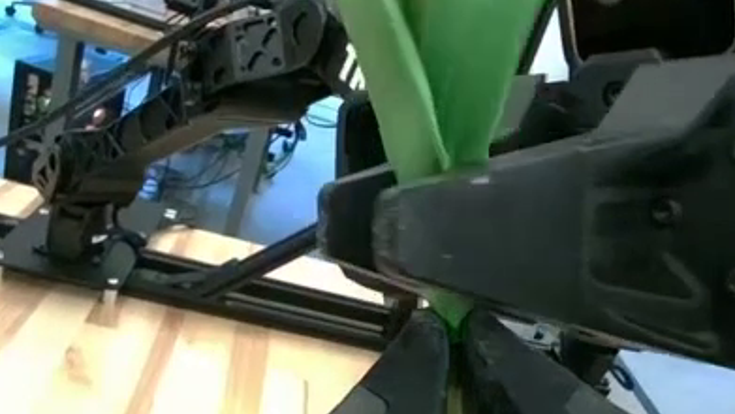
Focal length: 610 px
depth of the point at (224, 96)
Tell me briefly.
The point at (224, 96) sits 42.4 cm from the camera.
Measure how far the point at (593, 174) and the point at (487, 31) are from each other. Use a full sentence.
distance from the point at (593, 174) to the point at (487, 31) is roughly 3.0 cm
The point at (196, 40) and the point at (224, 96): distance? Use a full sentence.
The direct distance between the point at (196, 40) and the point at (224, 96) works out to 4.1 cm.
What's the camera depth reading for the point at (593, 174)? Use a full sentence.
By my estimate, the point at (593, 174) is 10.2 cm from the camera.
How far is the point at (487, 31) from me, looking through this camera? Tell me briefly.
The scene depth at the point at (487, 31) is 10.0 cm.
ok so the point at (34, 264) and the point at (196, 40), which one is further away from the camera in this shot
Use a full sentence.
Checking the point at (34, 264) against the point at (196, 40), the farther from the camera turns out to be the point at (34, 264).
Is the point at (544, 221) in front of the point at (709, 401), as seen from the camera? Return a boolean.
True
